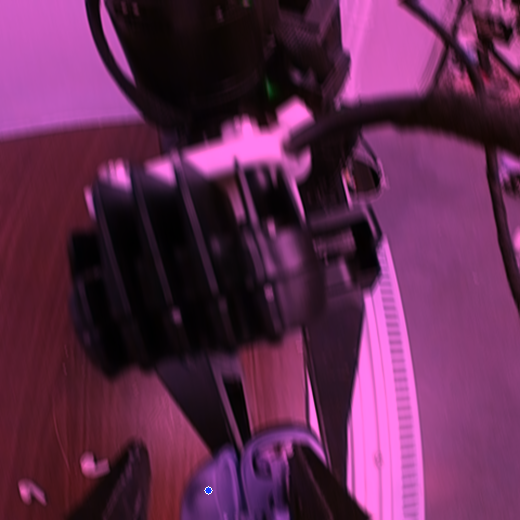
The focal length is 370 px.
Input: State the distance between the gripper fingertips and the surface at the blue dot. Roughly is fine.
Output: 0.01 m
